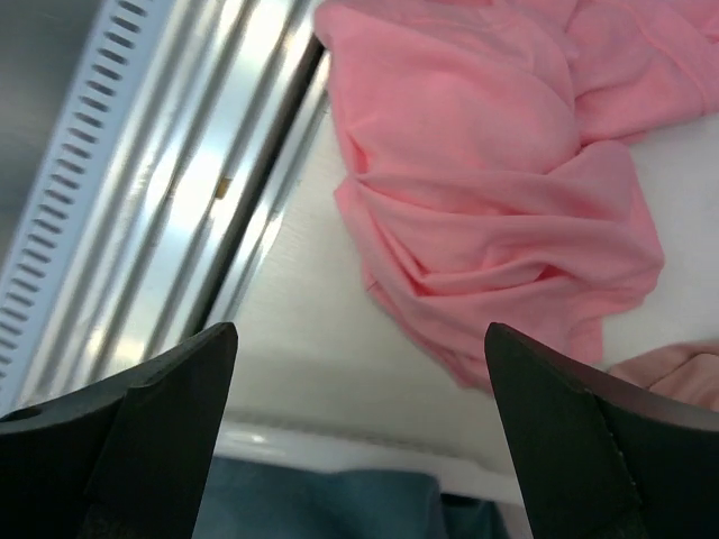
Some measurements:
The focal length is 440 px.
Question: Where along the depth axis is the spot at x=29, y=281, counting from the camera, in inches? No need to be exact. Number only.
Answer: 12

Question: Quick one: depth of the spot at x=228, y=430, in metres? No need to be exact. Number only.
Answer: 0.20

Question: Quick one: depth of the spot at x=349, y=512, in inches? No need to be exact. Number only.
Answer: 8

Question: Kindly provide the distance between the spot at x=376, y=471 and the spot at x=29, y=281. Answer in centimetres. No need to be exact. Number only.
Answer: 27

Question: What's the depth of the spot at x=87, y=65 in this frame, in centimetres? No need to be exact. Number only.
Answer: 28

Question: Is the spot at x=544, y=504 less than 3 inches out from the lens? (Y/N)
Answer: N

